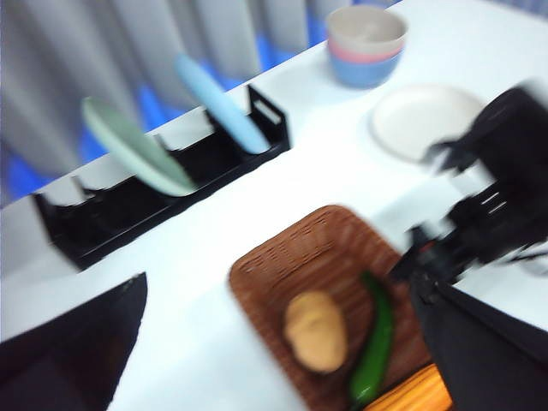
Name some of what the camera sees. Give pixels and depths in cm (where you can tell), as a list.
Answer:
- tan potato [315,332]: 42.0 cm
- white plate [424,120]: 71.2 cm
- black rack [163,198]
- reddish-brown wicker basket [299,258]: 54.0 cm
- glossy green cucumber [375,339]: 44.6 cm

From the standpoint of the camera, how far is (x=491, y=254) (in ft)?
1.073

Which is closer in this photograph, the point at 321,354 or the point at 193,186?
the point at 321,354

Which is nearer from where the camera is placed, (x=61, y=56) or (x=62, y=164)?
(x=61, y=56)

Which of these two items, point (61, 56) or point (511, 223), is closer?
point (511, 223)

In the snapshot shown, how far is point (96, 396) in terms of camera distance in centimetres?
10.0

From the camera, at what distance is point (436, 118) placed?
0.712 metres

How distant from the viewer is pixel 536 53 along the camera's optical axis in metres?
0.800

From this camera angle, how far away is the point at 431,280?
0.120 metres

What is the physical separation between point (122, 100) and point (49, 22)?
168mm

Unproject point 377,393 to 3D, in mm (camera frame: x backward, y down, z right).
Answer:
(-408, 196, 101)

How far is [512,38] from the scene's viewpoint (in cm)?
84.1

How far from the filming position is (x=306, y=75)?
33.20 inches

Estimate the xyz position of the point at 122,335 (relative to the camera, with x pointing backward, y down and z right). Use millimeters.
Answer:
(-111, 37, -45)

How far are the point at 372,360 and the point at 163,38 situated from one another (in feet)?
1.992

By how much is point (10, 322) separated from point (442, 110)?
78.7 centimetres

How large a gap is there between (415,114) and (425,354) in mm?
446

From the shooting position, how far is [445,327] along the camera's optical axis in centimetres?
11.0
